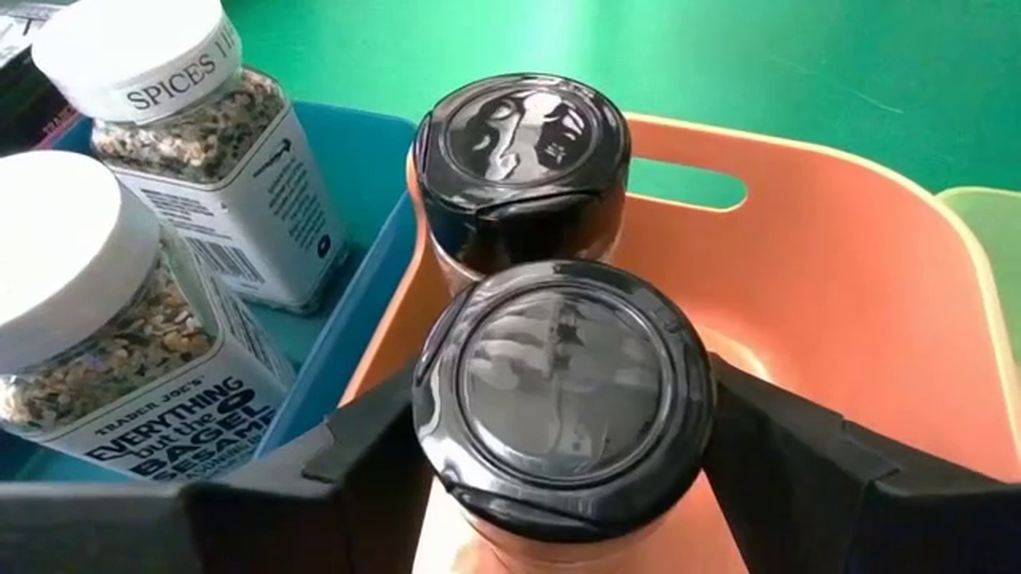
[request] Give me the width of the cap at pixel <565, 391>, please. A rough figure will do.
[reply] About 4 cm.
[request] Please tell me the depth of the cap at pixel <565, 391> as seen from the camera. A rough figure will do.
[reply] About 7 cm.
